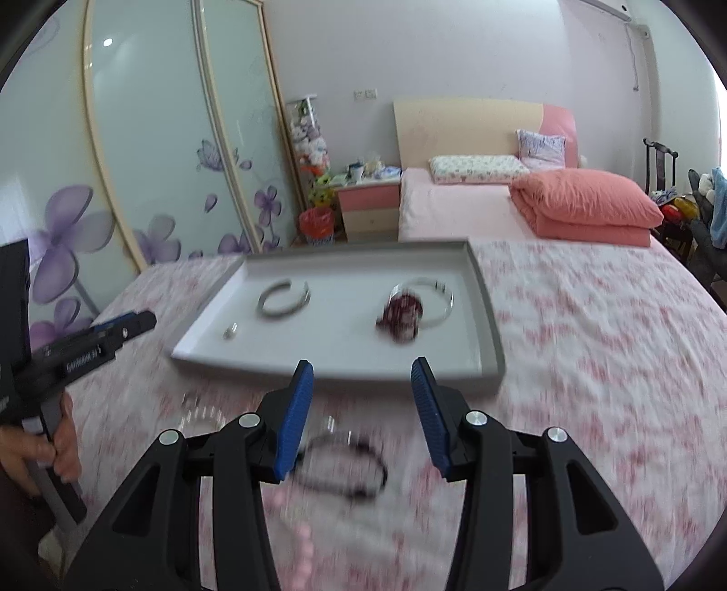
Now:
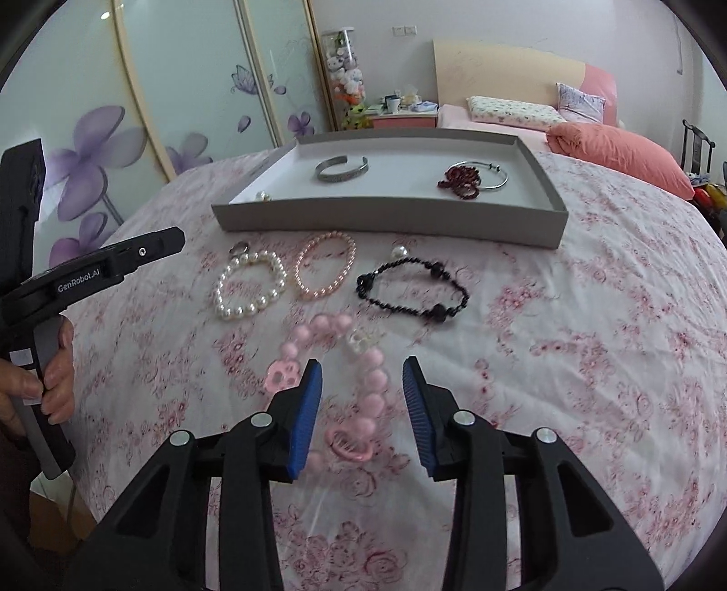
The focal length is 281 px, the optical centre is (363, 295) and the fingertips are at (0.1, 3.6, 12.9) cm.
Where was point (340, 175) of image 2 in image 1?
[282, 310]
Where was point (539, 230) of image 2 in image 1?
[474, 387]
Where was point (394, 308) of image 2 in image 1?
[322, 484]
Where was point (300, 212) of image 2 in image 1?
[237, 374]
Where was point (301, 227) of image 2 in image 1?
[243, 380]
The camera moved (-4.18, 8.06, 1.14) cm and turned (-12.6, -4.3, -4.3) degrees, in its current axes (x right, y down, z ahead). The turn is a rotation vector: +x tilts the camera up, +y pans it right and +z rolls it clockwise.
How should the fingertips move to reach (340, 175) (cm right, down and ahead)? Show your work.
Same point in image 1: (282, 310)
Lens distortion: too large to triangulate
Estimated depth ≈ 29.7 cm
Right of the camera ≈ -2.5 cm
Down from the camera ≈ -13.5 cm
From the fingertips = (right, down, depth) − fingertips = (-2.5, -13.5, 29.7) − (0.1, 3.6, 12.9) = (-2.6, -17.1, 16.8) cm
Between the fingers? no
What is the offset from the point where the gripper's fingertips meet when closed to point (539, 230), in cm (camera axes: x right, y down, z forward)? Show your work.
Same point in image 1: (474, 387)
Lens distortion: too large to triangulate
Estimated depth ≈ 17.5 cm
Right of the camera ≈ 13.1 cm
Down from the camera ≈ -4.8 cm
From the fingertips = (right, down, depth) − fingertips = (13.1, -4.8, 17.5) − (0.1, 3.6, 12.9) = (13.0, -8.4, 4.6) cm
Between the fingers? no
